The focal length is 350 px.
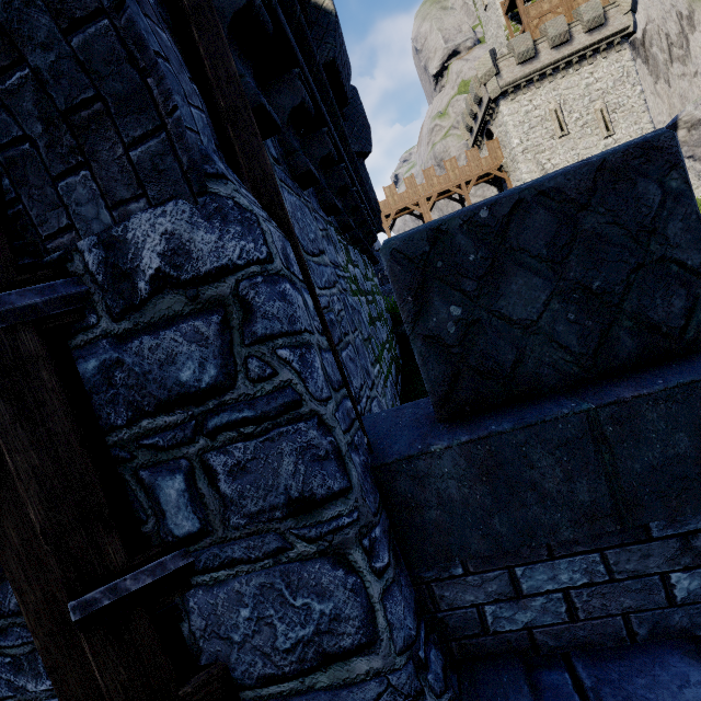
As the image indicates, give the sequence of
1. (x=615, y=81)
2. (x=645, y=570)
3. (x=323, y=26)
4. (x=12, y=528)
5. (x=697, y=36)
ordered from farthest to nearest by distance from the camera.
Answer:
(x=697, y=36) → (x=615, y=81) → (x=323, y=26) → (x=12, y=528) → (x=645, y=570)

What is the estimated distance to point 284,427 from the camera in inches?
52.1

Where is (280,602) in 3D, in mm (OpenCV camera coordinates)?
(-279, 1014, 1408)

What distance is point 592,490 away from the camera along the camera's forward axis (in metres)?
1.45

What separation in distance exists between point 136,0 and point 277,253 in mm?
937

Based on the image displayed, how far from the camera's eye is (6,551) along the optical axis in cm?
162

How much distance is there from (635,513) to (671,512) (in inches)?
5.0

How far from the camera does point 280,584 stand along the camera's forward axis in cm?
140

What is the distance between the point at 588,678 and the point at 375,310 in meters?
5.10

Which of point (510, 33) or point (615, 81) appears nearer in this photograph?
point (615, 81)

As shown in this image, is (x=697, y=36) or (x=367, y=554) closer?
(x=367, y=554)

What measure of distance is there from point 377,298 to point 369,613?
20.6 ft

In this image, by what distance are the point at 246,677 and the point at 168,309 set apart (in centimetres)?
157

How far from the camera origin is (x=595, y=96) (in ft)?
91.3

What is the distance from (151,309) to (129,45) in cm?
87

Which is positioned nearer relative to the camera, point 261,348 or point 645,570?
point 261,348

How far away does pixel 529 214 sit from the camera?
1.62 m

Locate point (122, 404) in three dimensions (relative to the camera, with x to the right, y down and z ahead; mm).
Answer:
(-934, 222, 1434)

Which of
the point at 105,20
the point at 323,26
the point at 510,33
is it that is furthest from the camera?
the point at 510,33

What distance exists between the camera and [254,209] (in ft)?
4.47

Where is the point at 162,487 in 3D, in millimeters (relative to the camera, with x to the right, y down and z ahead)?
(-775, 567, 1445)

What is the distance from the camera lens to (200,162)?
50.9 inches

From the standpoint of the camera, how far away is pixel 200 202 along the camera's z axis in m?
1.29
